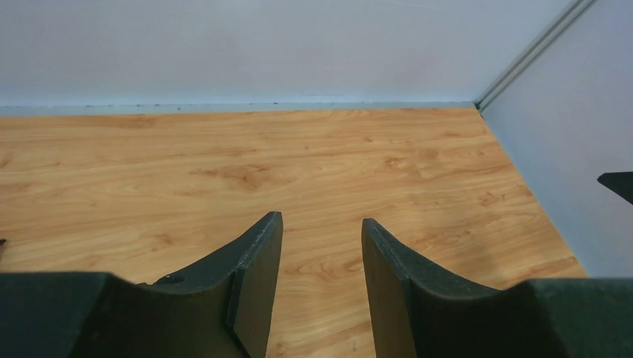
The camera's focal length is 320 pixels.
**Question:** What's farther from the viewpoint: pixel (79, 29) or pixel (115, 117)?
A. pixel (115, 117) B. pixel (79, 29)
**Answer:** A

**Question:** What's the depth of pixel (367, 163) in this frame?
A. 16.5 in B. 26.2 in
**Answer:** B

**Question:** How far away from the viewer does pixel (148, 273) sit?
A. 17.1 in B. 27.4 in
**Answer:** A

**Question:** What's the distance to pixel (529, 269) from the camera position?
A. 12.7 in B. 25.8 in
**Answer:** B

**Question:** Need depth of pixel (504, 229) from the camera.
A. 27.3 in B. 15.0 in
**Answer:** A

**Question:** does the camera sit more than 32 in from pixel (36, 256)
A. No B. Yes
**Answer:** A

